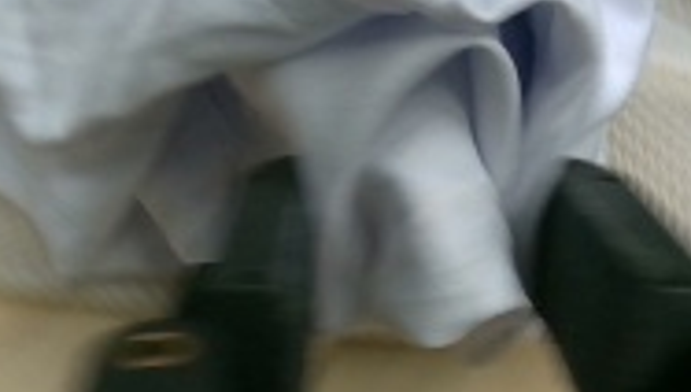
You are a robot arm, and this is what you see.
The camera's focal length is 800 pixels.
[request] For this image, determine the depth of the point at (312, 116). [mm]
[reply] 96 mm or so.
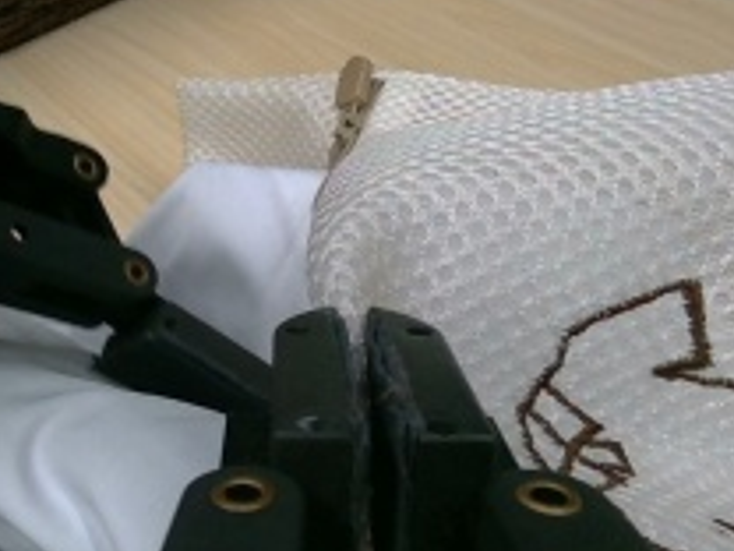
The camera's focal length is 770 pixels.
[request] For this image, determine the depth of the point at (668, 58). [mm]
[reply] 347 mm or so.
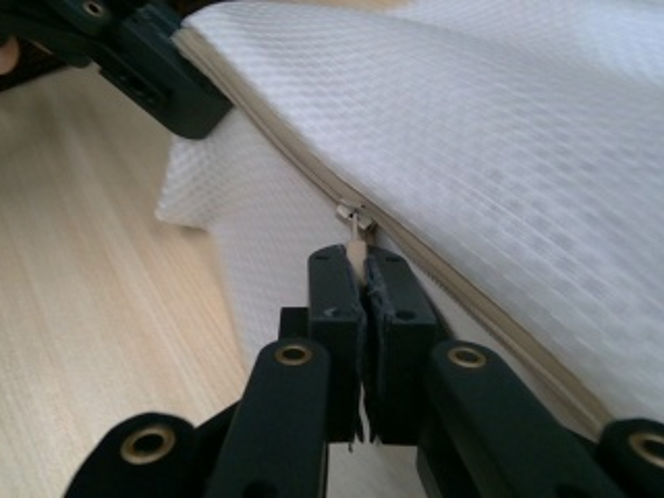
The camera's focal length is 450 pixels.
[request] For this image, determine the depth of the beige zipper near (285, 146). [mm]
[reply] 112 mm or so.
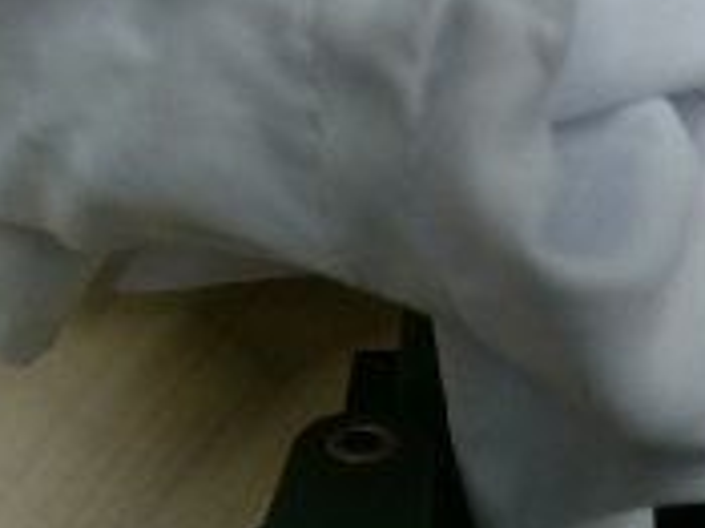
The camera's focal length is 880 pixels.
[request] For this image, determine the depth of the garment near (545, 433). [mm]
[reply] 68 mm or so.
